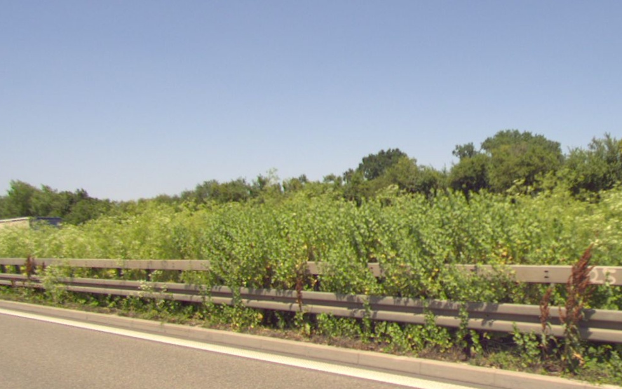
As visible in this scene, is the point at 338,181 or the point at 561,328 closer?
the point at 561,328

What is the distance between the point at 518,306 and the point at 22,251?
1776cm

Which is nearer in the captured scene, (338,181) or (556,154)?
(556,154)

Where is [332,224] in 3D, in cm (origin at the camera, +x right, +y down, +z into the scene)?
(33, 43, 931)

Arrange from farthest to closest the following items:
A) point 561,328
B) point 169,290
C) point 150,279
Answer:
point 150,279 > point 169,290 > point 561,328

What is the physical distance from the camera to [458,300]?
7.25m

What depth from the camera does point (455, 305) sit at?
7.19m

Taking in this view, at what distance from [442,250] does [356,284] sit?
4.65 feet

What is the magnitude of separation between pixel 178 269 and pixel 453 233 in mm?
6347

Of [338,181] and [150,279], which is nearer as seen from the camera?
[150,279]

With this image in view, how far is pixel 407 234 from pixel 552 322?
237 cm

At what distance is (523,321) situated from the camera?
6553 mm

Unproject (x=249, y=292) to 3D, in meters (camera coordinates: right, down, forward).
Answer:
(-0.95, 1.53, 10.29)

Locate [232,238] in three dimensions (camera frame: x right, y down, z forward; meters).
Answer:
(-1.27, 0.72, 10.96)

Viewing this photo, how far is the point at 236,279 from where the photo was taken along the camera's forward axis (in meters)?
11.1

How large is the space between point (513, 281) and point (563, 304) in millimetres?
1040

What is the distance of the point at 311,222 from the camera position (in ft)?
31.9

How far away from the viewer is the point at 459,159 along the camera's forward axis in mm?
39148

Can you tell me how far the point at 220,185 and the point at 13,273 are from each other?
4273 centimetres

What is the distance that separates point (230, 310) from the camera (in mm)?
10487

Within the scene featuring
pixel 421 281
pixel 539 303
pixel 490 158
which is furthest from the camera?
pixel 490 158

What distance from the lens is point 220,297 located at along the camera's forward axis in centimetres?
1090

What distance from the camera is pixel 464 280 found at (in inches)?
280
